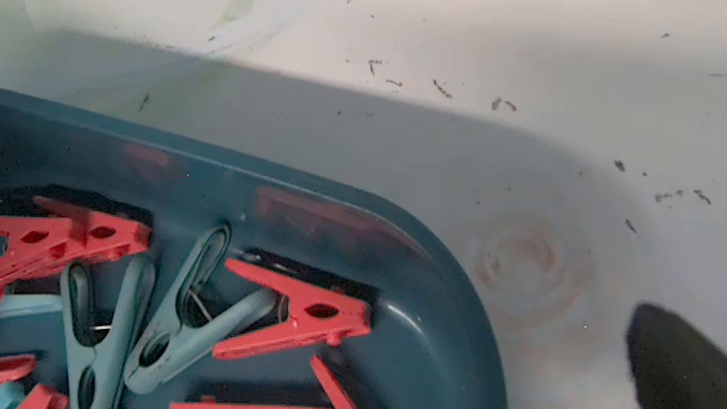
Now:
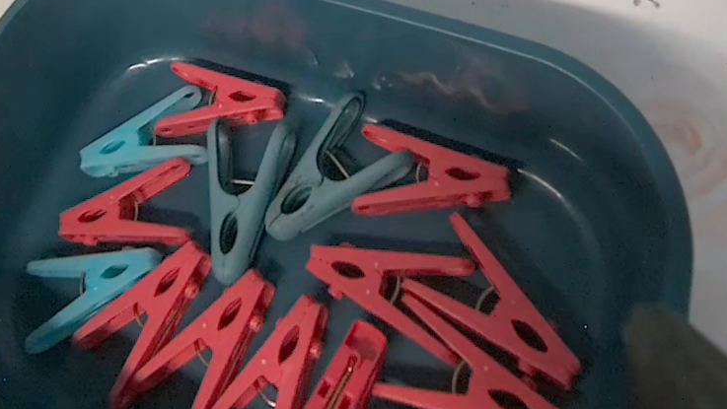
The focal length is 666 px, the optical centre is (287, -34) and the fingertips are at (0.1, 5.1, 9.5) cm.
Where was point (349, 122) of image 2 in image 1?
[213, 255]
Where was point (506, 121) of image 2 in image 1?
[362, 251]
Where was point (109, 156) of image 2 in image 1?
out of view
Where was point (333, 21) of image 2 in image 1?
[187, 162]
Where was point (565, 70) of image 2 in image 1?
[398, 226]
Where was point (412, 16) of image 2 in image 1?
[259, 167]
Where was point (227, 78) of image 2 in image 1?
[87, 211]
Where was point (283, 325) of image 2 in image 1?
out of view
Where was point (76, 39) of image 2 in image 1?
out of view
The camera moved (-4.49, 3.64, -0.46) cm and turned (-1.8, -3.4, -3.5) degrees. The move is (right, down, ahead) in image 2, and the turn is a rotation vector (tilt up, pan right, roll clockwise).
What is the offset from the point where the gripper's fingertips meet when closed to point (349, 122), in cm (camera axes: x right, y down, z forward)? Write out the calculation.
In image 1: (213, 255)
Lens distortion: small
Without the rotation = (213, 255) rotated by (1.8, 3.4, 3.5) degrees = (237, 225)
Parallax in x = 237 - 349 = -112 px
Pixels from centre = 237 - 287 = -50 px
Depth = (focal length * move right - pixels from centre * move ahead) / parallax = (666 * (-4.49) - (-50) * (-0.46)) / (-112) = (-2990.34 - 23) / (-112) = -3013.34 / (-112) = 26.9 cm
Right of the camera: about 2.5 cm
Down from the camera: about 5.9 cm
Offset = (right, down, depth) - fingertips = (2.5, 5.9, 26.9) - (0.1, 5.1, 9.5) = (2.4, 0.8, 17.4) cm
Is that point where the fingertips would close? no
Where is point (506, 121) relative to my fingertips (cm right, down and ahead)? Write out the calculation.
In image 1: (362, 251)
Lens distortion: small
Without the rotation = (362, 251) rotated by (1.8, 3.4, 3.5) degrees = (384, 234)
Parallax in x = 384 - 506 = -122 px
Pixels from centre = 384 - 287 = 97 px
Depth = (focal length * move right - pixels from centre * move ahead) / parallax = (666 * (-4.49) - 97 * (-0.46)) / (-122) = (-2990.34 - (-44.62)) / (-122) = -2945.72 / (-122) = 24.1 cm
Right of the camera: about 7.9 cm
Down from the camera: about 5.3 cm
Offset = (right, down, depth) - fingertips = (7.9, 5.3, 24.1) - (0.1, 5.1, 9.5) = (7.8, 0.2, 14.6) cm
Is that point where the fingertips would close? no
